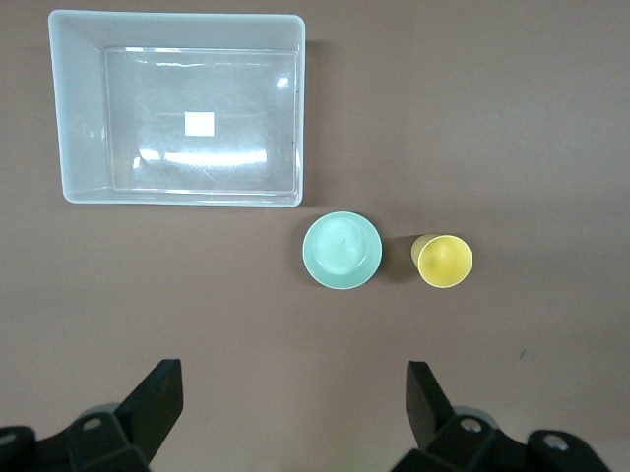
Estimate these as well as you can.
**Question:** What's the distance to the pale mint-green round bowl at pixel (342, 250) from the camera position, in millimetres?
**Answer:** 622 mm

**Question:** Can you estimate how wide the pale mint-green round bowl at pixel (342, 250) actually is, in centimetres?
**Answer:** 12.2 cm

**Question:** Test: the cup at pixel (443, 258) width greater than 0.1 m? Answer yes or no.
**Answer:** no

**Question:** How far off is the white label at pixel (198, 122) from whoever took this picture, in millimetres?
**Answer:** 587 mm

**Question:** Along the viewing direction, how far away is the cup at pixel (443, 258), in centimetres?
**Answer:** 57.1 cm

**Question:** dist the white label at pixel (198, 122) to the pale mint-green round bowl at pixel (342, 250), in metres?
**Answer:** 0.301 m

